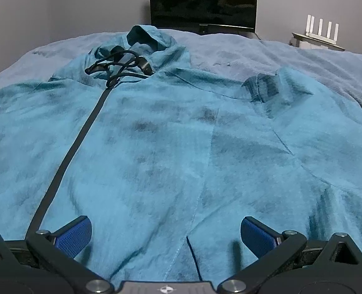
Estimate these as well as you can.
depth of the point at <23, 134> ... 313 mm.
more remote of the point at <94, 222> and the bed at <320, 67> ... The bed at <320, 67>.
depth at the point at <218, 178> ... 255 mm.
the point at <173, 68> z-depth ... 452 mm.
